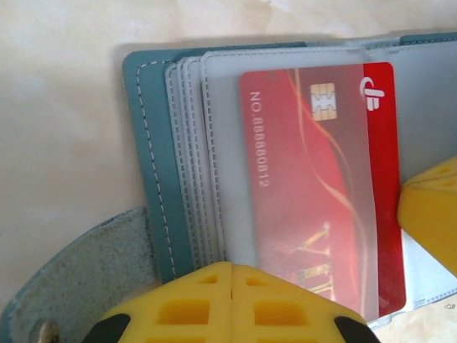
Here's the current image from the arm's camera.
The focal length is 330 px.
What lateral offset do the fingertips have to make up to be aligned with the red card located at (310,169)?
2.3 centimetres right

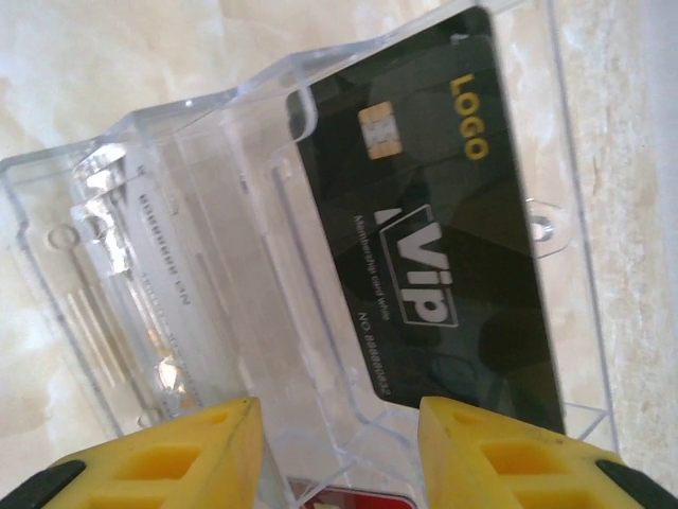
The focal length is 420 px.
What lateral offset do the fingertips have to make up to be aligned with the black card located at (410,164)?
1.5 centimetres right

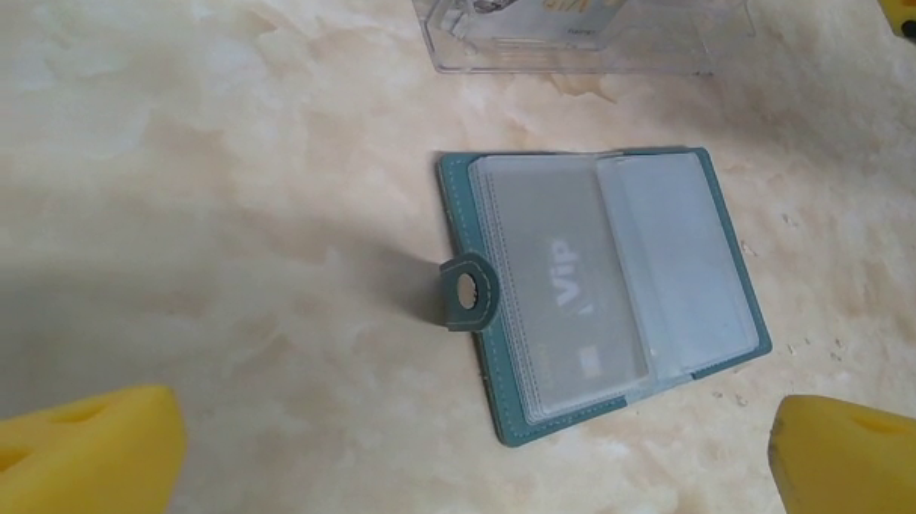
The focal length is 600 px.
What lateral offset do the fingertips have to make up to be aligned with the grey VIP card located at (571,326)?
3.4 centimetres right

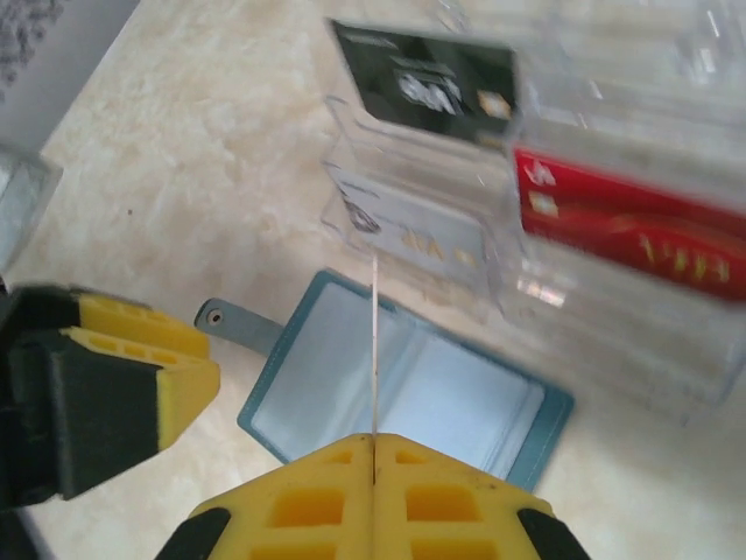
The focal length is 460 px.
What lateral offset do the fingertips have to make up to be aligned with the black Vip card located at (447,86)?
3.0 centimetres right

